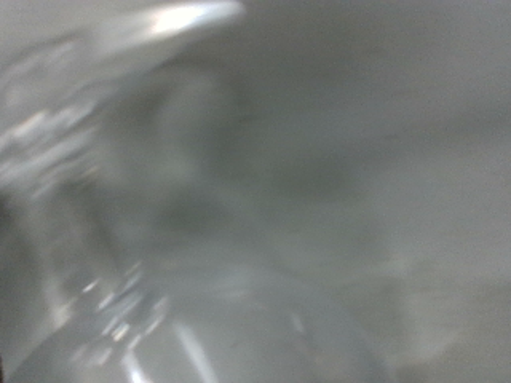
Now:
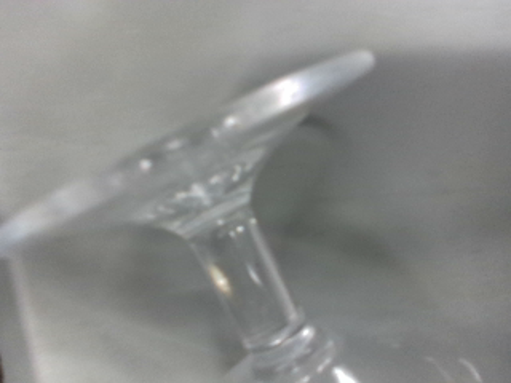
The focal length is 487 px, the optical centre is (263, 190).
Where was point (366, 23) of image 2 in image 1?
out of view
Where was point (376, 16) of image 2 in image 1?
out of view
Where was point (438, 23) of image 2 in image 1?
out of view
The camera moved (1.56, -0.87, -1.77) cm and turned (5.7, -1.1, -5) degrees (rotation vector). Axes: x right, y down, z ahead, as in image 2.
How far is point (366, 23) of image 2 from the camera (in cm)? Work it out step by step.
Same point in image 1: out of view, so can't triangulate
Depth by eye ≈ 9.8 cm
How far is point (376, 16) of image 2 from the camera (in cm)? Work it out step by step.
Same point in image 1: out of view, so can't triangulate
Depth by eye ≈ 9.8 cm
